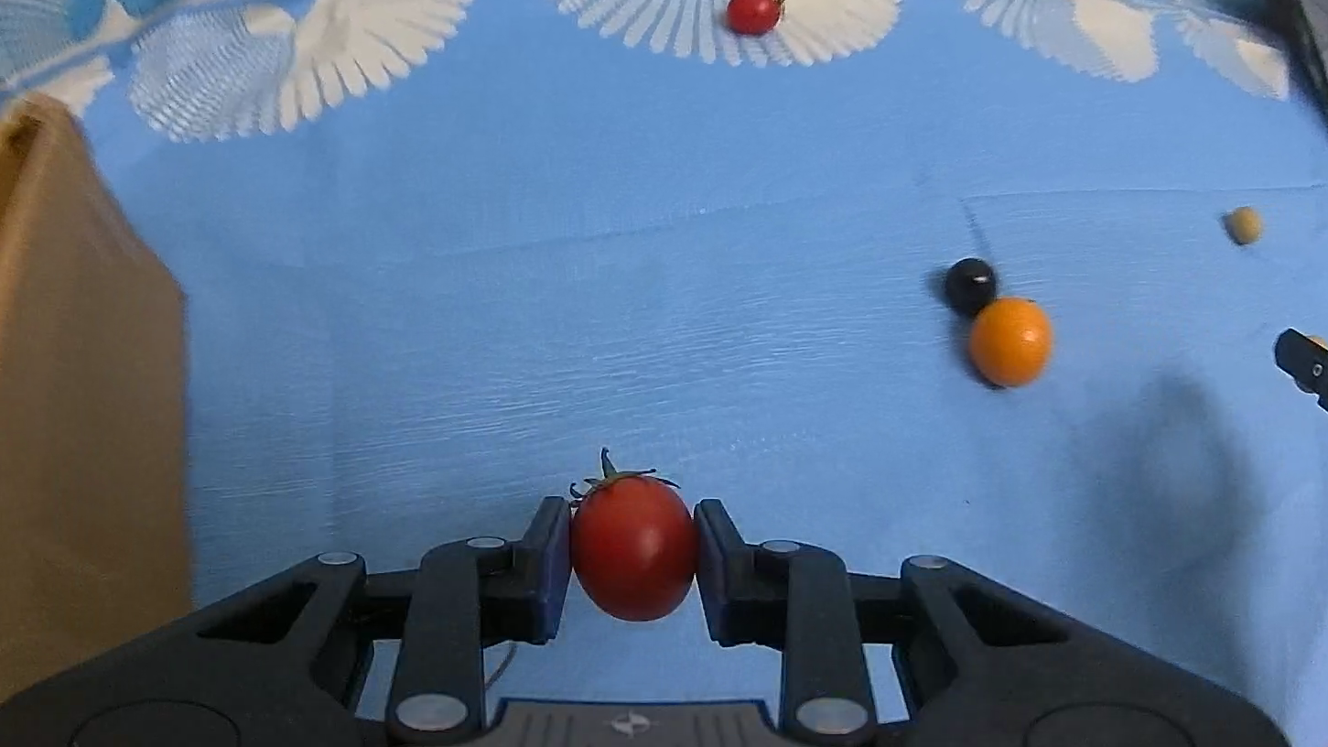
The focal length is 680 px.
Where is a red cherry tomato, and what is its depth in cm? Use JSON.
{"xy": [633, 549], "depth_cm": 12.8}
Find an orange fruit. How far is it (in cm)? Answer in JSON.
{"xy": [1010, 341], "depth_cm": 25.6}
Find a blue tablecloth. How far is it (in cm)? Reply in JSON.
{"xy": [565, 288], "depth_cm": 28.6}
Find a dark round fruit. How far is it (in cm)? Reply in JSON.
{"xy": [969, 286], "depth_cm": 28.3}
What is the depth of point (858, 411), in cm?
26.3
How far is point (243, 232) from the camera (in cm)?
29.6
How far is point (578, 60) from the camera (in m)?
0.360
